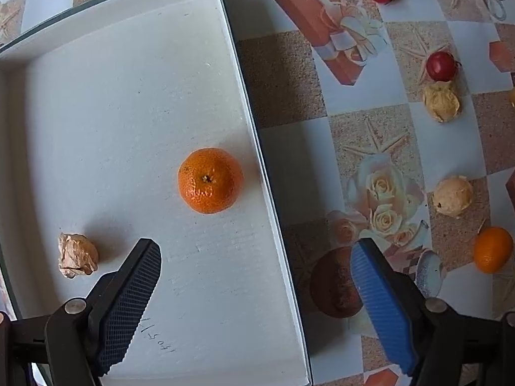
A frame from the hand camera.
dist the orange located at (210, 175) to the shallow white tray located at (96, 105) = 106 millimeters
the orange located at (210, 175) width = 36 millimeters
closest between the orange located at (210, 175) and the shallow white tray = The orange
